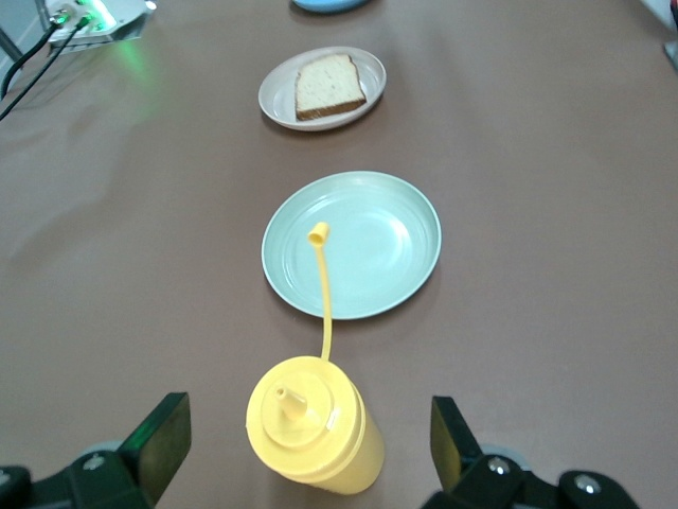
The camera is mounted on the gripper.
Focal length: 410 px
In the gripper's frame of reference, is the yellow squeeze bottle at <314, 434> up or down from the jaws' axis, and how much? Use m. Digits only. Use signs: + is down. +0.032
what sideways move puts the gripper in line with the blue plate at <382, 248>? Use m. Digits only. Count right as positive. +0.060
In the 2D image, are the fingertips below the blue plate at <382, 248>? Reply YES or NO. YES
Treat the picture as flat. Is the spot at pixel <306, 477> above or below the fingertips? below
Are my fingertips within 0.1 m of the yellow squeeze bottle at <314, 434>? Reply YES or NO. YES
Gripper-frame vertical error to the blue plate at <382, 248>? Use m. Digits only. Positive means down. -0.034
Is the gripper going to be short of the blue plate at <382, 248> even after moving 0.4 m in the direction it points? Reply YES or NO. NO
